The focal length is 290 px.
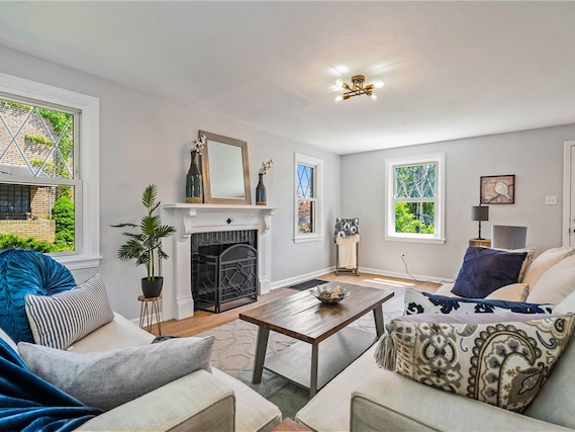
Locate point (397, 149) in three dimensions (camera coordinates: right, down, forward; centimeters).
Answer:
(193, -117, 512)

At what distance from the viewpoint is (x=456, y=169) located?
4549 mm

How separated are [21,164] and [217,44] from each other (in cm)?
181

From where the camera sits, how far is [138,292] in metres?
2.93

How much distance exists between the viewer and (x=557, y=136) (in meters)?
3.80

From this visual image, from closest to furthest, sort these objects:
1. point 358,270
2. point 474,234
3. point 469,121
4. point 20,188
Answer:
point 20,188 < point 469,121 < point 474,234 < point 358,270

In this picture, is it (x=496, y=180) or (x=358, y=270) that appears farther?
(x=358, y=270)

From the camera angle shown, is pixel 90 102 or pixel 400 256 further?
pixel 400 256

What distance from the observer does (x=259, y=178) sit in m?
4.09

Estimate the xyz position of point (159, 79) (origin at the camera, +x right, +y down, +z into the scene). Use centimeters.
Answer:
(-114, -122, 264)

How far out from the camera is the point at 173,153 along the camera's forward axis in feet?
10.5

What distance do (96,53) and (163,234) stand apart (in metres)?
1.47

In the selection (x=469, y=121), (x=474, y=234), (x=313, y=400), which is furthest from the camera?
(x=474, y=234)

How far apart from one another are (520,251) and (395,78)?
178 cm

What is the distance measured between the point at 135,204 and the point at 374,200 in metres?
3.97

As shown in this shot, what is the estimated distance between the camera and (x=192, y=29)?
75.2 inches

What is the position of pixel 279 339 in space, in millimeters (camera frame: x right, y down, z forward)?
(-71, 1105, 2634)

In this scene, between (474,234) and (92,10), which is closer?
(92,10)

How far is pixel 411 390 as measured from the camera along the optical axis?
868 millimetres

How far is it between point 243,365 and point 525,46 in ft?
9.99

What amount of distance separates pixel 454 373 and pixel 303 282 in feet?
13.1

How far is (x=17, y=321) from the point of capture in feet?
4.44

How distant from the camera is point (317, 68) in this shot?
2384mm
